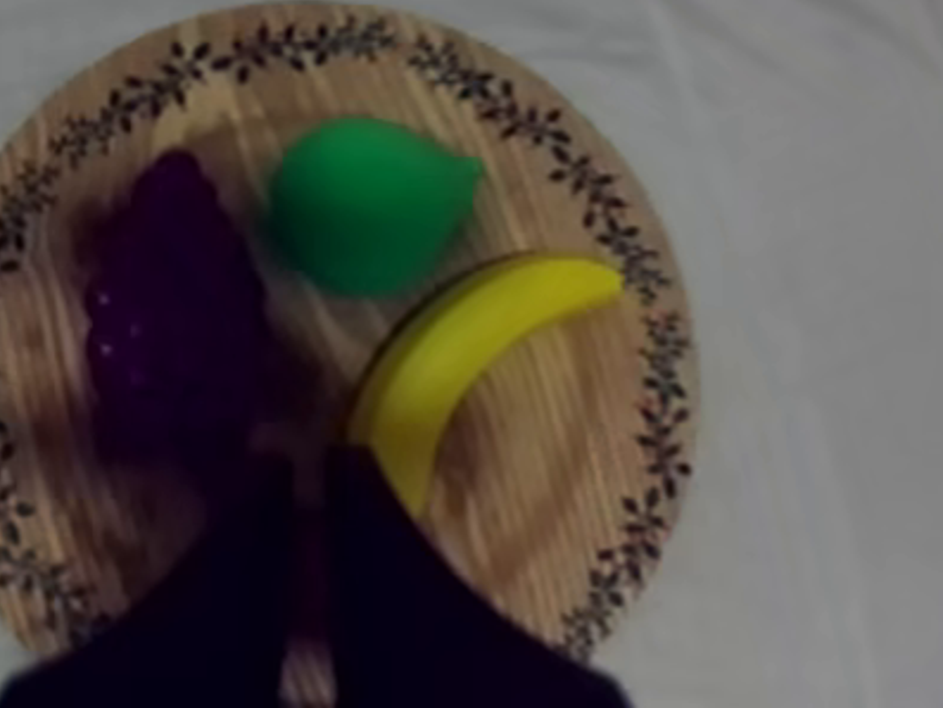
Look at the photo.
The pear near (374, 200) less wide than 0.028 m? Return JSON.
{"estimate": false}
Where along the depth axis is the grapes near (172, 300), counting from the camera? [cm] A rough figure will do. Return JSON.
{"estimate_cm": 30}
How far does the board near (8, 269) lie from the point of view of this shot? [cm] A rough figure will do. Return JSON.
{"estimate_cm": 33}
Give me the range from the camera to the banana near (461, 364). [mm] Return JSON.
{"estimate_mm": 323}
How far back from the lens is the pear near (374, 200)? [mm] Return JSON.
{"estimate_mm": 312}
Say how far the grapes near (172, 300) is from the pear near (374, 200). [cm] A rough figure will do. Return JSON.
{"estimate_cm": 8}
